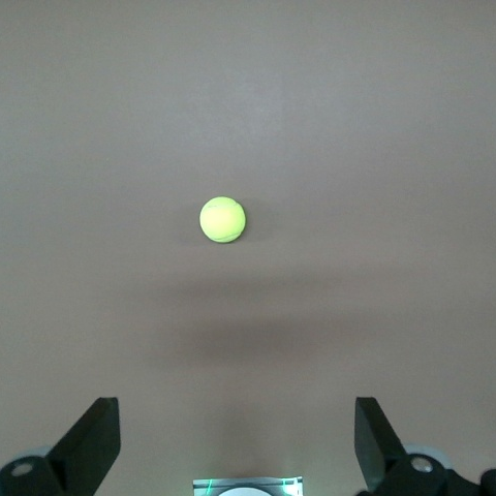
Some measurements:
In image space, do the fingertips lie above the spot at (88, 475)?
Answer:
Yes.
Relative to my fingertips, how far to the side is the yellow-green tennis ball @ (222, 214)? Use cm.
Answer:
From here, 4.9 centimeters to the left.
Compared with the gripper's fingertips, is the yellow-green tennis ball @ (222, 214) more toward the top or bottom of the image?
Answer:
The yellow-green tennis ball @ (222, 214) is nearer the top of the image than the gripper's fingertips.
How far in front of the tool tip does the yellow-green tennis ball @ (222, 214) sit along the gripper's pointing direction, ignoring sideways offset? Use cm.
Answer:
The yellow-green tennis ball @ (222, 214): 41.7 centimeters.
